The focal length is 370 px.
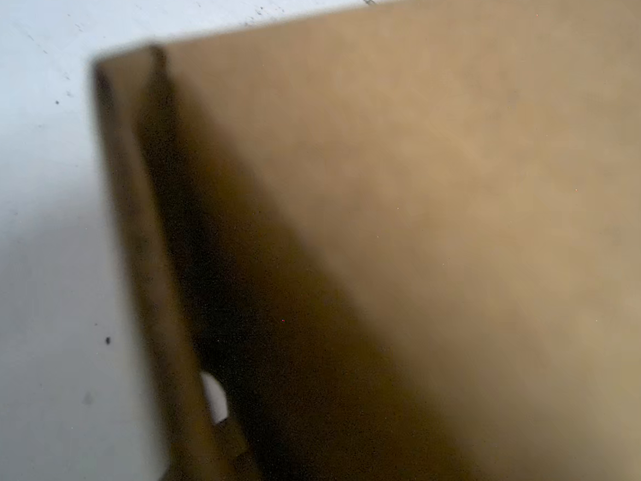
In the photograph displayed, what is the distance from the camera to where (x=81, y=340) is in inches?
6.26

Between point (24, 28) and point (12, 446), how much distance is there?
241 millimetres

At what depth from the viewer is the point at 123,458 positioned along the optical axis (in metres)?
0.145

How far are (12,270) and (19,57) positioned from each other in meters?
0.141

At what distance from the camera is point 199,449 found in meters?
0.082

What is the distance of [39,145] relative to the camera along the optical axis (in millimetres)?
195

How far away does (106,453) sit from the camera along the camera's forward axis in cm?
14.4

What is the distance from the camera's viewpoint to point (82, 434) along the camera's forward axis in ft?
0.475

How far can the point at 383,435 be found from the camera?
9.0 centimetres

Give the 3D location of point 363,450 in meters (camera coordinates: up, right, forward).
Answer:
(-0.047, 0.010, 0.090)

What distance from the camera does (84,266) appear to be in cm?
17.3

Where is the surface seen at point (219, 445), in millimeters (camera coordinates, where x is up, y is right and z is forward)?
(-64, -35, 123)

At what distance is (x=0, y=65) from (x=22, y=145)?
6.4cm

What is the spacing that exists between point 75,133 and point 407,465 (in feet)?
0.748

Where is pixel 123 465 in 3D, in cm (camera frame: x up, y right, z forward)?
(-8.5, -8.0, 14.4)

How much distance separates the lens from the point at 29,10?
236mm
